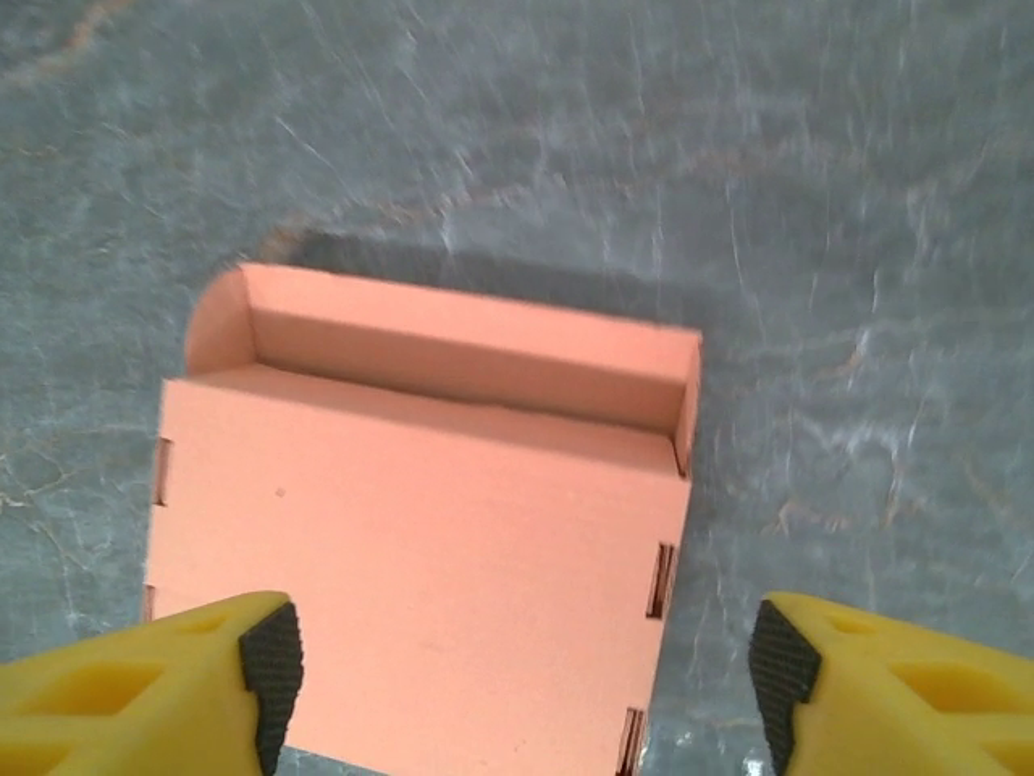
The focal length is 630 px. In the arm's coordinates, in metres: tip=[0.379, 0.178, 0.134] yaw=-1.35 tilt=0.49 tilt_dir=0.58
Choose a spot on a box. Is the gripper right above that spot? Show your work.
Box: pixel (428, 532)
Spot straight below the gripper: (575, 519)
Gap right in the picture ≈ -0.039 m
Gap up in the picture ≈ -0.005 m
Picture right, in the arm's axes = (cos(yaw), sin(yaw)) = (cos(-1.35), sin(-1.35)) = (0.219, -0.976)
Picture up, in the arm's axes = (-sin(yaw), cos(yaw)) = (0.976, 0.219)
Move = gap right × picture right + gap up × picture up = -0.039 × (0.219, -0.976) + (-0.005) × (0.976, 0.219) = (-0.013, 0.037) m
New position = tip + move = (0.379, 0.178) + (-0.013, 0.037) = (0.366, 0.215) m
Length of the move = √((-0.013)² + 0.037²) = 0.039 m
Lined up (within 0.02 m)? 0.039 ≥ 0.02, so no
